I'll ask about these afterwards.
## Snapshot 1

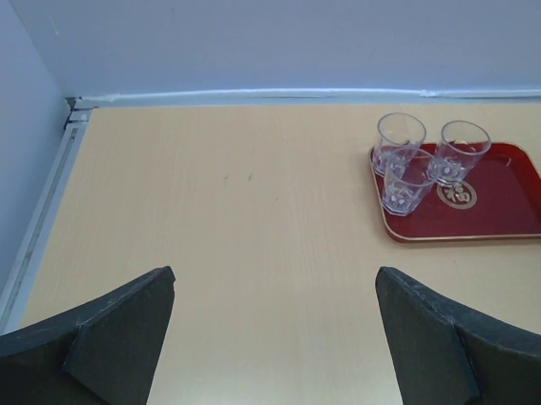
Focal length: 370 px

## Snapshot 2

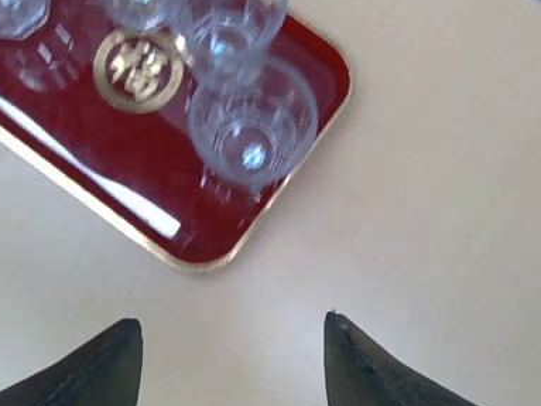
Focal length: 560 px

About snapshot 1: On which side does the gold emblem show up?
right

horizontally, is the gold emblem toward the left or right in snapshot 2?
left

